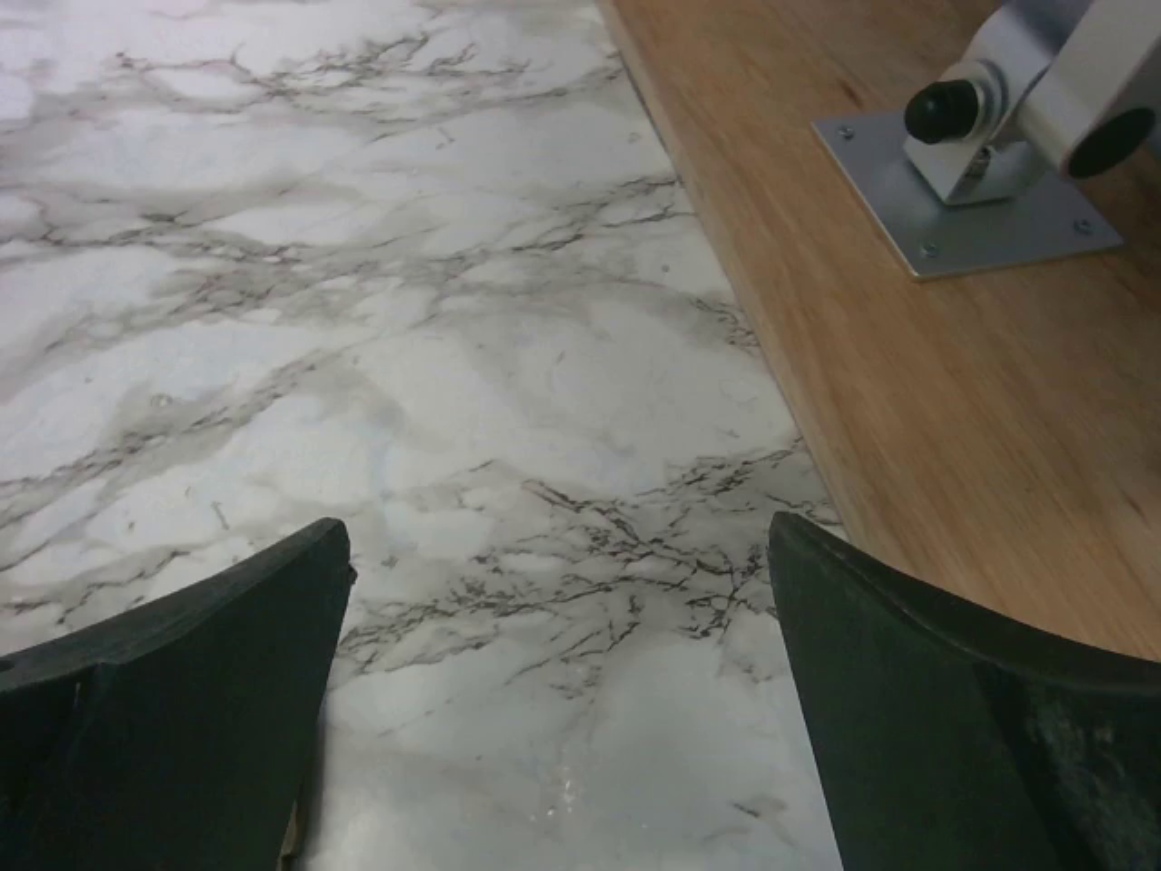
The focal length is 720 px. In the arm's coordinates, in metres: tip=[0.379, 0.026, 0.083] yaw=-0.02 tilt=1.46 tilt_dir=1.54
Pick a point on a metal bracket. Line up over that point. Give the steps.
Metal bracket: pixel (1049, 222)
Going straight down, the gripper lands at: (554, 641)
Offset right in the image ~ 0.204 m
Offset up in the image ~ 0.171 m
Image right, in the arm's axes = (cos(yaw), sin(yaw)) = (cos(-0.02), sin(-0.02)) = (1.000, -0.020)
Image up, in the arm's axes = (-sin(yaw), cos(yaw)) = (0.020, 1.000)
Move = offset right * image right + offset up * image up = 0.204 * (1.000, -0.020) + 0.171 * (0.020, 1.000) = (0.207, 0.167) m
Goal = tip + move = (0.379, 0.026) + (0.207, 0.167) = (0.586, 0.193) m
Length of the move = sqrt(0.207**2 + 0.167**2) = 0.266 m
Already lined up (within 0.02 m)? 0.266 >= 0.02, so no
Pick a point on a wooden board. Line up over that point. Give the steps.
Wooden board: pixel (976, 412)
Going straight down, the gripper lands at: (554, 641)
Offset right in the image ~ 0.145 m
Offset up in the image ~ 0.077 m
Image right, in the arm's axes = (cos(yaw), sin(yaw)) = (cos(-0.02), sin(-0.02)) = (1.000, -0.020)
Image up, in the arm's axes = (-sin(yaw), cos(yaw)) = (0.020, 1.000)
Move = offset right * image right + offset up * image up = 0.145 * (1.000, -0.020) + 0.077 * (0.020, 1.000) = (0.147, 0.074) m
Goal = tip + move = (0.379, 0.026) + (0.147, 0.074) = (0.526, 0.100) m
Length of the move = sqrt(0.147**2 + 0.074**2) = 0.165 m
Already lined up (within 0.02 m)? 0.165 >= 0.02, so no
